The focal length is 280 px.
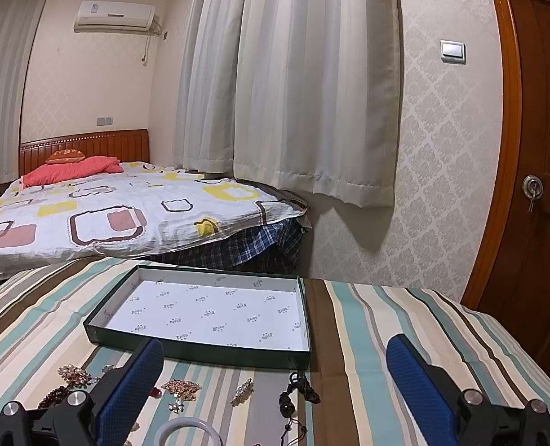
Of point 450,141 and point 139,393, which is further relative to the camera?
point 450,141

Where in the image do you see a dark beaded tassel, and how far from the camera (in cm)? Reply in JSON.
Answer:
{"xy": [286, 405], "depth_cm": 26.4}

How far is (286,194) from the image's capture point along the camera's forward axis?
1262 mm

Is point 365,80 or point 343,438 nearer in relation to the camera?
point 343,438

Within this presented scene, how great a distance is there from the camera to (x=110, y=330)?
1.029 ft

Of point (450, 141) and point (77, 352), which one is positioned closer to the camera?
point (77, 352)

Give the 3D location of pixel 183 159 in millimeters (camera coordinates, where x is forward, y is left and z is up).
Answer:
(1725, 596, 436)

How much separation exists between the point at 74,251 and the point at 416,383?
810 mm

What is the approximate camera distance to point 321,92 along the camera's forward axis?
3.287 feet

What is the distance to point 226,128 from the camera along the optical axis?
4.754 ft

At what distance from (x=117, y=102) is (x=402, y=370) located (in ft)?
10.18

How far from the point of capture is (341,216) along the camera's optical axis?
108.0 cm

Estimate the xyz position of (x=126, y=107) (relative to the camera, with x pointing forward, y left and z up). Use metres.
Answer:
(2.419, 1.524, 1.278)

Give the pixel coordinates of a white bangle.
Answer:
[188, 445]

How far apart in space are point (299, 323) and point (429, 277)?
643 millimetres

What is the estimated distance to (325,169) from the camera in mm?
1063

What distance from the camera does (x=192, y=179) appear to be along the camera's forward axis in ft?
5.16

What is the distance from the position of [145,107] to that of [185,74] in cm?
120.2

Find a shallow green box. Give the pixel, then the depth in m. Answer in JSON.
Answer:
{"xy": [191, 351], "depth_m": 0.320}

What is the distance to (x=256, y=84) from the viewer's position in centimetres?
118.0
